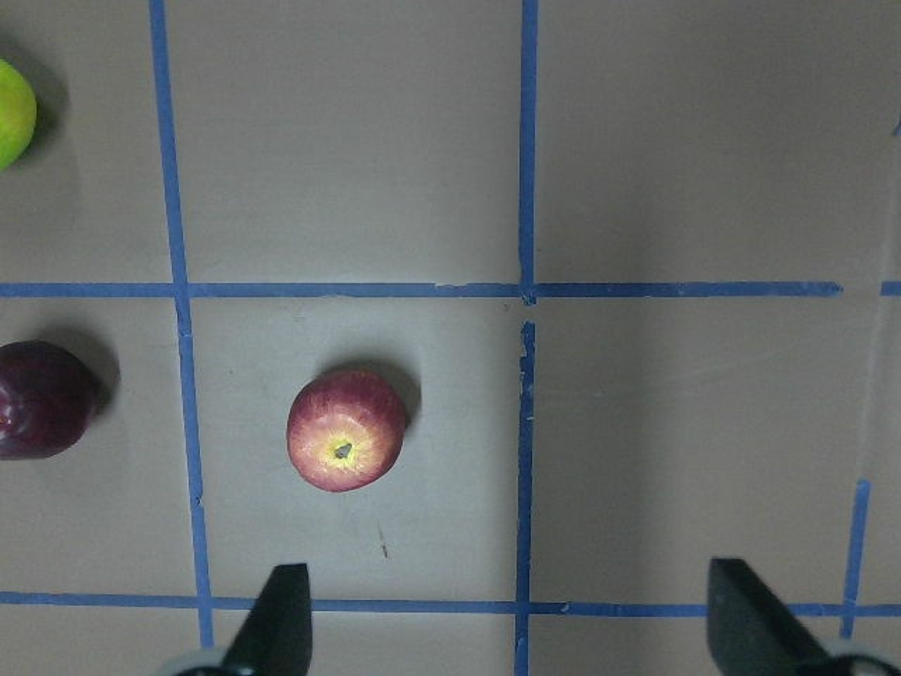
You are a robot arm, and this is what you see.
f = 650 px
Operator: For a two-finger grasp, how wide is the apple located at x=348, y=416? [inches]
Robot: That'd be about 2.8 in.
Operator: Report the depth value at the apple located at x=348, y=416. [inches]
Robot: It's 15.6 in away.
